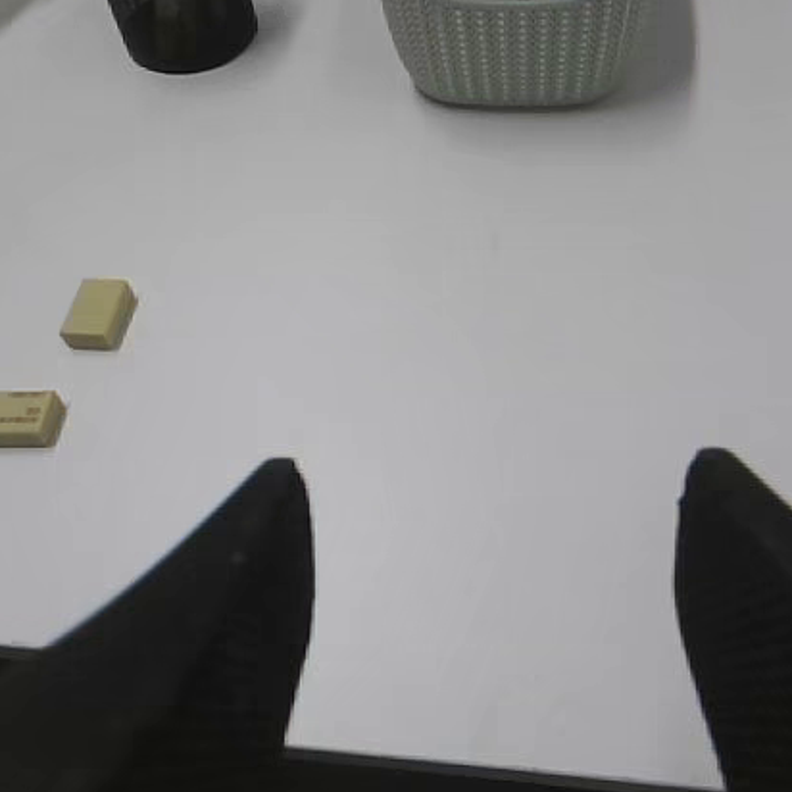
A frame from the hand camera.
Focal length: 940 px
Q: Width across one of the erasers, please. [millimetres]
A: Approximately 26 mm.
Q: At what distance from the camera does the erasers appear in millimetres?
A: Approximately 421 mm.
